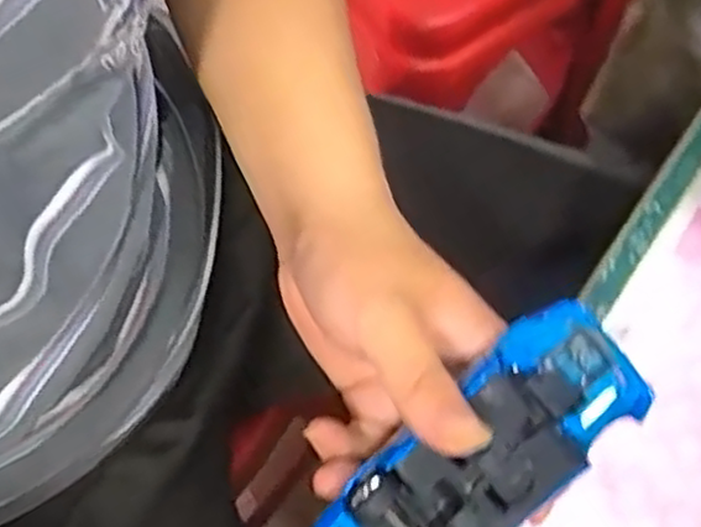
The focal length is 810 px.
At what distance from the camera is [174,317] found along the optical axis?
16.65 inches

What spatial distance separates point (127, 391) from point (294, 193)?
15.1 centimetres

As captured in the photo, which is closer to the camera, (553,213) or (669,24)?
(553,213)

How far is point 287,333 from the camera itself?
472 millimetres

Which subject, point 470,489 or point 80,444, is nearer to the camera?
point 470,489

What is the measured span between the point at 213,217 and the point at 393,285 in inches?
7.11

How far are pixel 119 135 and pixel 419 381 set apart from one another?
16.0cm

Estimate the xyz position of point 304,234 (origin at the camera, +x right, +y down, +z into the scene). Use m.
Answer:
(-0.018, -0.011, 0.320)

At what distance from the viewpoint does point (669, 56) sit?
115.6cm

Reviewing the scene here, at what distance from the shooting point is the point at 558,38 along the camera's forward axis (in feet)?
3.48

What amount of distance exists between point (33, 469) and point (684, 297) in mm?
323

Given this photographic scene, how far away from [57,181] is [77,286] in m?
0.04

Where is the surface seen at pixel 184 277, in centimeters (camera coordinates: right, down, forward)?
(-8.6, 0.8, 42.5)

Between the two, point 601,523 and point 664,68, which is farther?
point 664,68

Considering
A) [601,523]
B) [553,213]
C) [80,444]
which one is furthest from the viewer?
[553,213]

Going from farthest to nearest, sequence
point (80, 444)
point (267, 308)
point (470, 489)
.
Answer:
1. point (267, 308)
2. point (80, 444)
3. point (470, 489)

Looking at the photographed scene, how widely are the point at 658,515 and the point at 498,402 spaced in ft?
0.41

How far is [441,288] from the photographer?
30.2 cm

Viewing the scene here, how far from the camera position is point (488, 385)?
0.28 metres

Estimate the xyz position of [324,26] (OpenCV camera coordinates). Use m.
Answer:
(-0.012, -0.107, 0.368)

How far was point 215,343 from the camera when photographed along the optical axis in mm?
442

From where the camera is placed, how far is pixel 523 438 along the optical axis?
282mm

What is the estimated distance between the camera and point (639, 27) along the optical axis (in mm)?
1190
